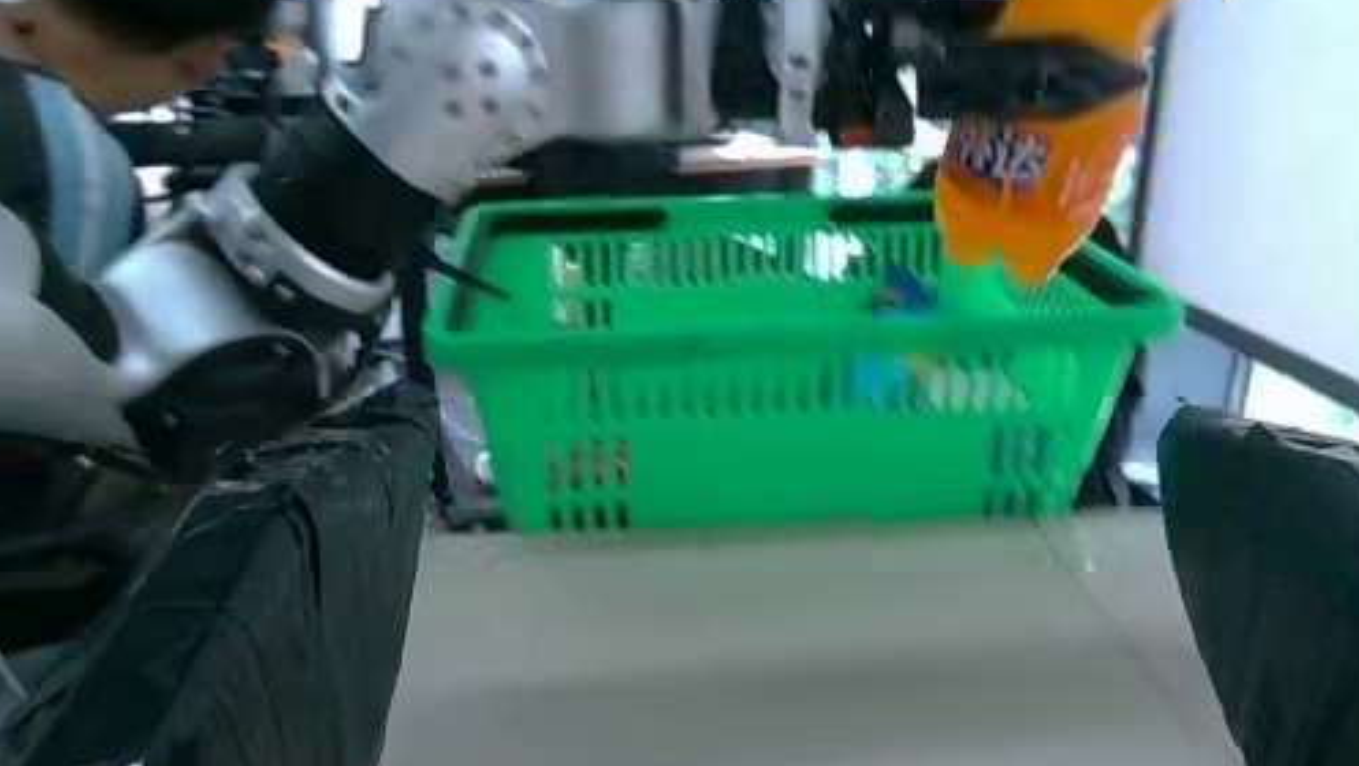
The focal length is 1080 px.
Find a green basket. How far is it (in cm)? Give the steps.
Position in the image: (780, 370)
Opposite edges: (439, 367), (1144, 350)
Apparent size = sqrt((1144 - 439)^2 + (367 - 350)^2) = 705 px
Physical size: about 37.6 cm
Depth = focal length * physical size / apparent size = 1080 * 37.6 / 705 = 57.6 cm
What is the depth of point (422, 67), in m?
0.354
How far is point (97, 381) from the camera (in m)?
0.356
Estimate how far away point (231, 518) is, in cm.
7.1
